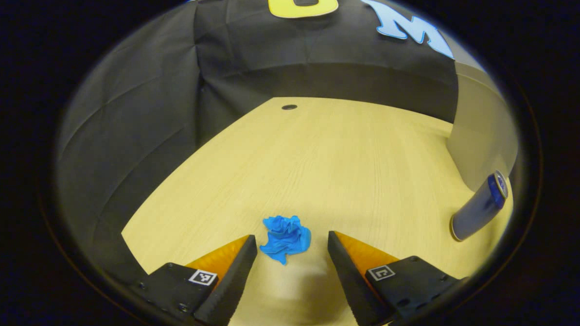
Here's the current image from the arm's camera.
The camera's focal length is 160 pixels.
Q: Report the point-to-point distance between pixel x=379, y=135 and pixel x=166, y=229. Report lengths in inches. Format: JSON
A: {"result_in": 17.2}
Q: Report the point-to-point distance between pixel x=344, y=222 and pixel x=285, y=130. Report lengths in inches. Format: JSON
A: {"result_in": 10.0}
Q: Report the point-to-point distance between pixel x=383, y=123 and pixel x=248, y=165. Report lengths in inches. Format: JSON
A: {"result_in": 13.4}
Q: distance camera pixel x=344, y=222
Report lengths in inches. Format: JSON
A: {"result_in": 6.1}
Q: I'm checking: pixel x=379, y=135 further than 20 inches from the camera? Format: JSON
A: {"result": false}
